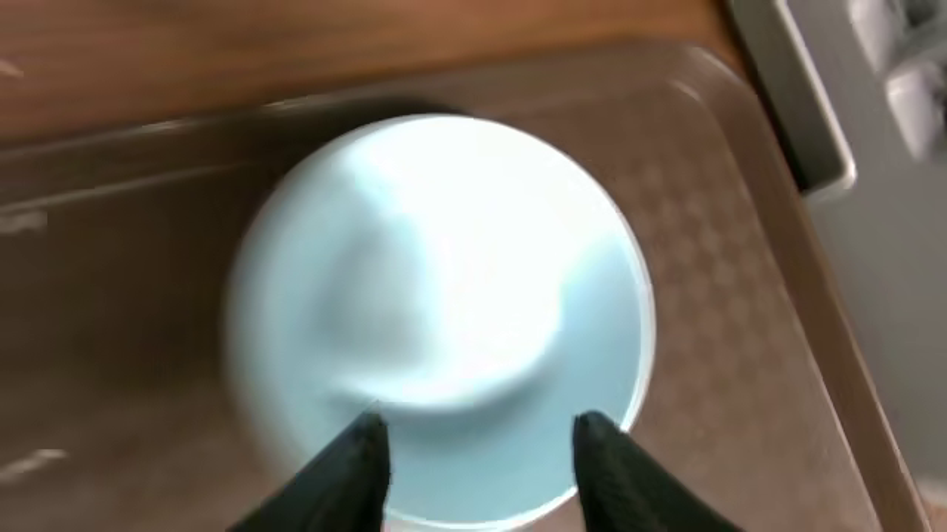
What distance lies between the light blue dish @ (481,430) and the tips of the gripper? Round it.
=> About 0.08 m.
